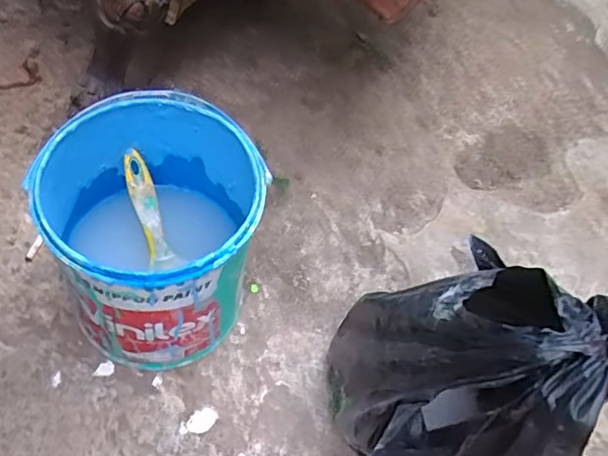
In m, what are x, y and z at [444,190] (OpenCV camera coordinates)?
(0.171, -0.048, 0.726)

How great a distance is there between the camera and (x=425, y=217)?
0.697 m

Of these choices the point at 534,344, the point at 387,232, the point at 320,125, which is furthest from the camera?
the point at 320,125

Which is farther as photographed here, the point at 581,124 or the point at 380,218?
the point at 581,124

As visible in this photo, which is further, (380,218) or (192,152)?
(380,218)

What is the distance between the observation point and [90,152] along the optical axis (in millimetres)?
477

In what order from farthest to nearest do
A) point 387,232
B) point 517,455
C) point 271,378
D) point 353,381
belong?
point 387,232
point 271,378
point 353,381
point 517,455

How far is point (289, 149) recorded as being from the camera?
745 millimetres

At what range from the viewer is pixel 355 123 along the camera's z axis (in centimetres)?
77.9

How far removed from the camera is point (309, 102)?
0.798m

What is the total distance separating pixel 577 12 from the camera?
40.18 inches

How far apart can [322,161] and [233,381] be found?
323 mm

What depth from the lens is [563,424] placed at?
0.280 m

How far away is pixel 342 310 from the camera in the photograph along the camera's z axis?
1.992ft

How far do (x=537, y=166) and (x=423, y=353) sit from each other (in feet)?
1.734

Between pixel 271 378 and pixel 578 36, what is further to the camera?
pixel 578 36

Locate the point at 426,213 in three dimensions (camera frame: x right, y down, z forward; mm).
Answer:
(145, -19, 700)

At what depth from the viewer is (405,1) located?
0.513m

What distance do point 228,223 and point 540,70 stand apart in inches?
23.50

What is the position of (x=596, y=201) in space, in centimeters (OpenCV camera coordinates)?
(36.1, -3.5, 76.5)

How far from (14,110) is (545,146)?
0.733 metres

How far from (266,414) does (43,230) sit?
272mm

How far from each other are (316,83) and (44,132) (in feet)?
1.305
